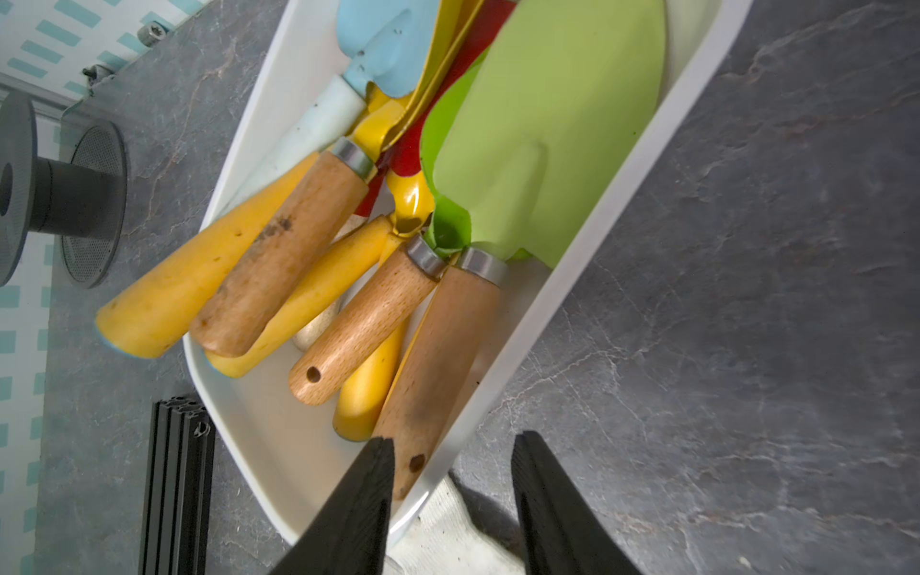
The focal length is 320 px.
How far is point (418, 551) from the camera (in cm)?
16.7
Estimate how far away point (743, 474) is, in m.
0.119
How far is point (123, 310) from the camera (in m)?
0.116
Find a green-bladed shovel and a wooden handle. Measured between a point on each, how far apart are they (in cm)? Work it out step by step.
Green-bladed shovel: at (546, 123), depth ~ 11.7 cm
Wooden handle: at (437, 348), depth ~ 11.7 cm
Difference in the image plane ~ 8.6 cm
Depth difference = 11.7 - 11.7 = 0.0 cm
Distance = sqrt(difference in the image plane**2 + depth difference**2) = sqrt(8.6**2 + 0.0**2) = 8.6 cm
